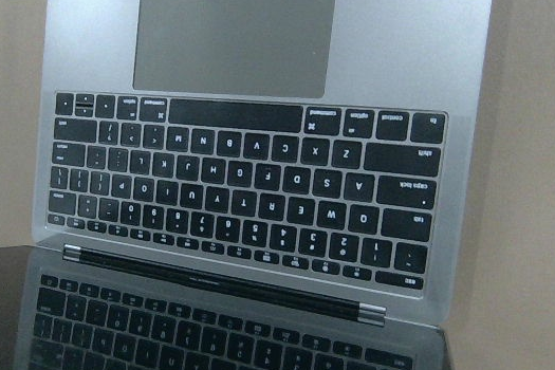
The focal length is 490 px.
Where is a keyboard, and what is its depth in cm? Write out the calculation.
Location: (317, 191)
Opposite edges: (232, 261), (252, 103)
Size in pixels = sqrt((252 - 232)^2 + (261 - 103)^2) = 159 px
True size ≈ 10.4 cm
Depth = focal length * true size / size in pixels = 490 * 10.4 / 159 = 32.1 cm
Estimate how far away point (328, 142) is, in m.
0.295
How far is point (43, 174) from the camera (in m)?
0.379
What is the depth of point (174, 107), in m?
0.332
